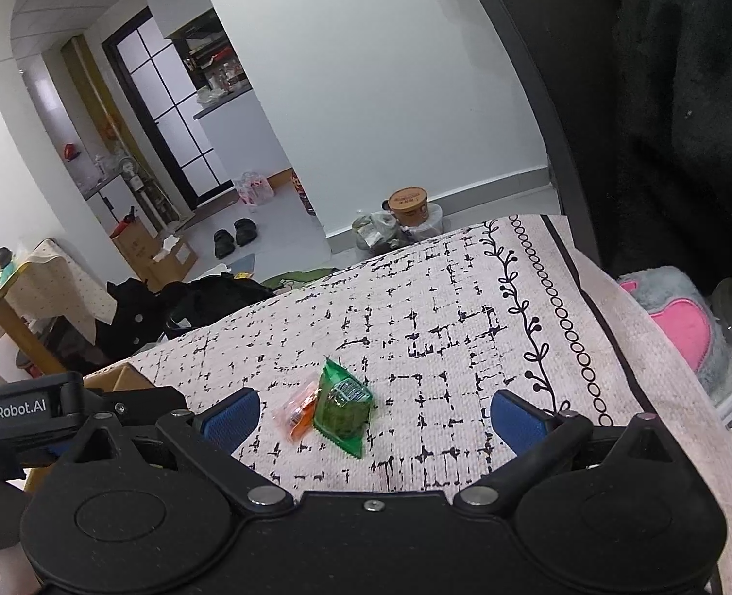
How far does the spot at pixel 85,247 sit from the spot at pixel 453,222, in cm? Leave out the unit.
169.2
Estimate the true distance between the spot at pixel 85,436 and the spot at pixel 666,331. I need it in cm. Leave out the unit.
25.7
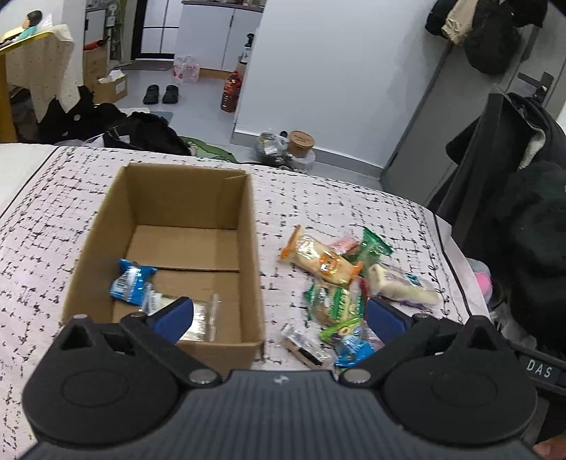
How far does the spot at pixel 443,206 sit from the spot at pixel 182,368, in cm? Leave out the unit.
57.9
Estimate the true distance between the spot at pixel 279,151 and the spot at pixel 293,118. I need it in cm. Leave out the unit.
23.1
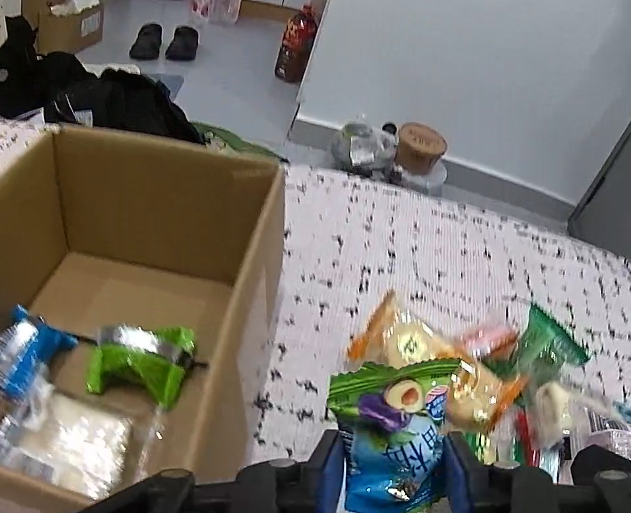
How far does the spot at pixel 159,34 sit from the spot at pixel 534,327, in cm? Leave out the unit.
182.0
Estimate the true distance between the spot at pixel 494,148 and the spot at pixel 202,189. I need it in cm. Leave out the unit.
125.2
